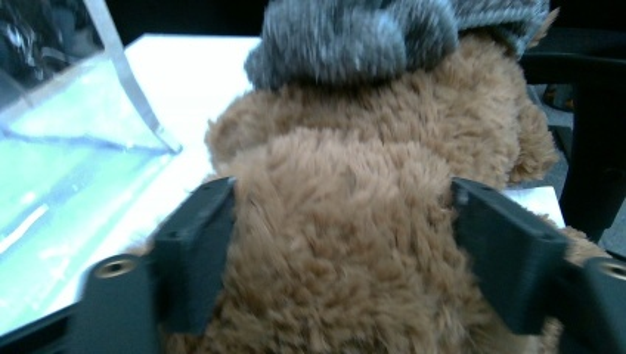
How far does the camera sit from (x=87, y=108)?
347 mm

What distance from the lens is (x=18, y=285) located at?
204 mm

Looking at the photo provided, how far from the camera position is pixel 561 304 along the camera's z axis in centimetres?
6.2

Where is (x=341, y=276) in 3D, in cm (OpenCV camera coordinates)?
(0.7, 2.4, 7.7)

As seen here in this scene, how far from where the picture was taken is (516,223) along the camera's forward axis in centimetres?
7.0

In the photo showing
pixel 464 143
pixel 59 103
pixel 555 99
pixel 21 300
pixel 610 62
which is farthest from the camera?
pixel 555 99

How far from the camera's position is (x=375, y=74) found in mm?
128

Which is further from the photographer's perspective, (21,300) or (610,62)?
(610,62)

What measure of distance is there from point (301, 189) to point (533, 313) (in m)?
0.058

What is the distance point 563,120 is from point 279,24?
59.81 inches

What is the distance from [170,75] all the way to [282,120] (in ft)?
1.089

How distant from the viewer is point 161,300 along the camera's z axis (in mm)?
63

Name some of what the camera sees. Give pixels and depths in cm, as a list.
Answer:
- brown teddy bear (340, 221): 8.1 cm

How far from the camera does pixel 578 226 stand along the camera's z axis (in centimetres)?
43.3

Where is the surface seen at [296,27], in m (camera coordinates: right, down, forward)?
(-0.007, -0.059, 0.125)

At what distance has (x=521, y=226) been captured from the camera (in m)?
0.068

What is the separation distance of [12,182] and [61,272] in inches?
5.07

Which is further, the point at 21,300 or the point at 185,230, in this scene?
the point at 21,300
